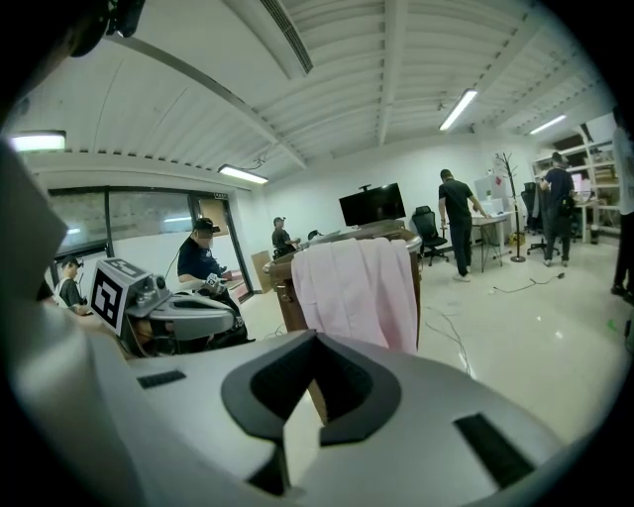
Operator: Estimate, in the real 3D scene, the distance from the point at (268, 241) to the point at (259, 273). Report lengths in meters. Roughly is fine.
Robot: 1.0 m.
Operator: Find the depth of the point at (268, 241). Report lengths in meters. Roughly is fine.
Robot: 4.0 m.
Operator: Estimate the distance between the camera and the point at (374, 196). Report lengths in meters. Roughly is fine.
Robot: 2.7 m.
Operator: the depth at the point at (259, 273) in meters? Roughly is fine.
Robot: 3.5 m.
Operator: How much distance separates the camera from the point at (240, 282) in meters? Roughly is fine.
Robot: 3.4 m.
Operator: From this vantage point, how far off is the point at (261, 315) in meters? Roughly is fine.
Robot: 2.4 m.
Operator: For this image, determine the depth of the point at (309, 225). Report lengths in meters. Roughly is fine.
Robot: 3.6 m.
